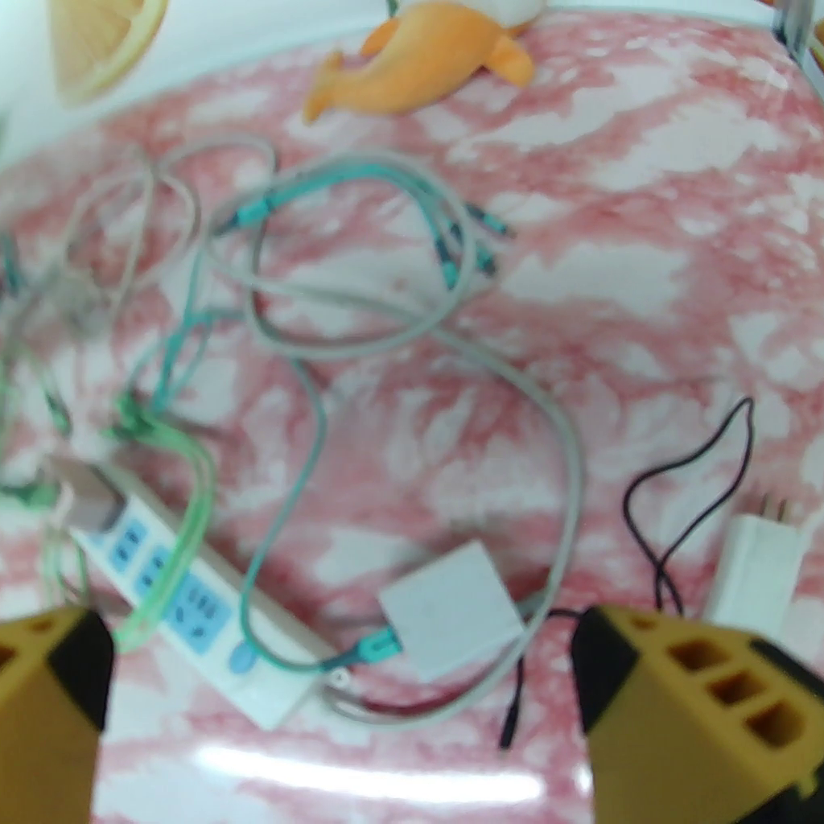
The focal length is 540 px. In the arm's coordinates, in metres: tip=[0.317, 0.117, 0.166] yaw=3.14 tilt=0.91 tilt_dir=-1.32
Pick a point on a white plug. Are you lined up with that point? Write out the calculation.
White plug: at (762, 556)
Going straight down, the gripper lands at: (448, 622)
Error right in the picture ≈ 0.151 m
Error up in the picture ≈ 0.006 m
Picture right, in the arm's axes = (cos(yaw), sin(yaw)) = (cos(3.14), sin(3.14)) = (-1.000, 0.002)
Picture up, in the arm's axes = (-sin(yaw), cos(yaw)) = (-0.002, -1.000)
Move = error right · picture right + error up · picture up = 0.151 · (-1.000, 0.002) + 0.006 · (-0.002, -1.000) = (-0.151, -0.006) m
New position = tip + move = (0.317, 0.117) + (-0.151, -0.006) = (0.166, 0.111) m
Length of the move = √((-0.151)² + (-0.006)²) = 0.151 m
Lined up (within 0.02 m)? 0.151 ≥ 0.02, so no
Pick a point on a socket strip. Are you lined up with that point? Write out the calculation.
Socket strip: at (133, 550)
Going straight down, the gripper lands at: (448, 622)
Error right in the picture ≈ -0.167 m
Error up in the picture ≈ 0.033 m
Picture right, in the arm's axes = (cos(yaw), sin(yaw)) = (cos(3.14), sin(3.14)) = (-1.000, 0.002)
Picture up, in the arm's axes = (-sin(yaw), cos(yaw)) = (-0.002, -1.000)
Move = error right · picture right + error up · picture up = -0.167 · (-1.000, 0.002) + 0.033 · (-0.002, -1.000) = (0.167, -0.033) m
New position = tip + move = (0.317, 0.117) + (0.167, -0.033) = (0.484, 0.084) m
Length of the move = √(0.167² + (-0.033)²) = 0.170 m
Lined up (within 0.02 m)? 0.170 ≥ 0.02, so no
